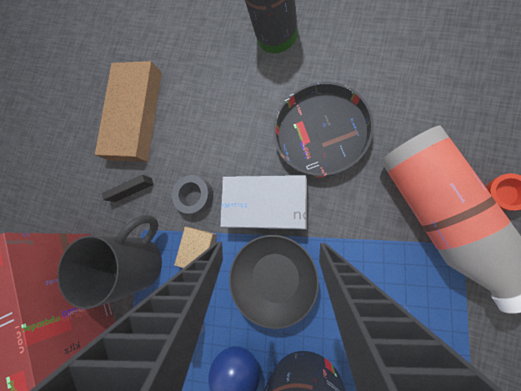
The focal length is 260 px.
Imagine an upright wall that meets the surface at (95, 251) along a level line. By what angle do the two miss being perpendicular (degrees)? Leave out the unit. 88
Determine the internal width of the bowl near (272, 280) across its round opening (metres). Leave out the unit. 0.100
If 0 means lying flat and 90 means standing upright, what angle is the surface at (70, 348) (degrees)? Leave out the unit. 90
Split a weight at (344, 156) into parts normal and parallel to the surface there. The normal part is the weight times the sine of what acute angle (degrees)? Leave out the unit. 90
